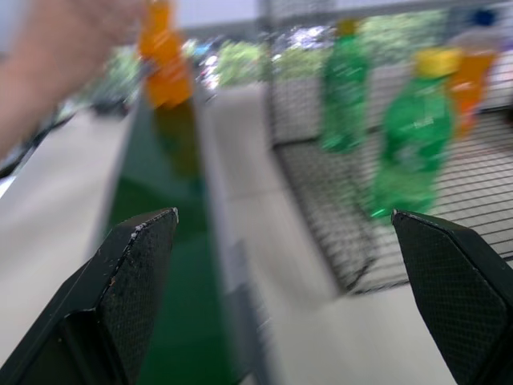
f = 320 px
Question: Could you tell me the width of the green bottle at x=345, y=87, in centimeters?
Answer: approximately 5.1 cm

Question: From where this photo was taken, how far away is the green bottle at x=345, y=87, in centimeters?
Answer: approximately 37.2 cm

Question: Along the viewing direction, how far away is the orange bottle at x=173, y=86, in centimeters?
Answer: approximately 43.9 cm

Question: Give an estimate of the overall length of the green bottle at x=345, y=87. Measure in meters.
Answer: approximately 0.160 m

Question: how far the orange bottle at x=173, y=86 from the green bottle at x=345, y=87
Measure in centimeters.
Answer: approximately 23.1 cm

